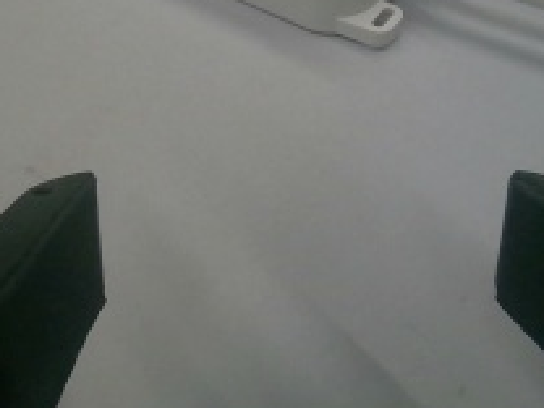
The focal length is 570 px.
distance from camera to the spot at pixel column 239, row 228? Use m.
The spot at pixel column 239, row 228 sits about 0.153 m away.
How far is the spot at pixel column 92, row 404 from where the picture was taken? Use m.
I'd say 0.127 m.
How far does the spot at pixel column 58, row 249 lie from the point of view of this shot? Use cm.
About 7.7 cm.
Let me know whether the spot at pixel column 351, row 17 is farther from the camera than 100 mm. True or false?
true
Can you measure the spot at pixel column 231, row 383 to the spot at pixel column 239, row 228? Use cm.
My estimate is 4.1 cm.
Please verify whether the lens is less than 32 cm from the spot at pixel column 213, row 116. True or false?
true
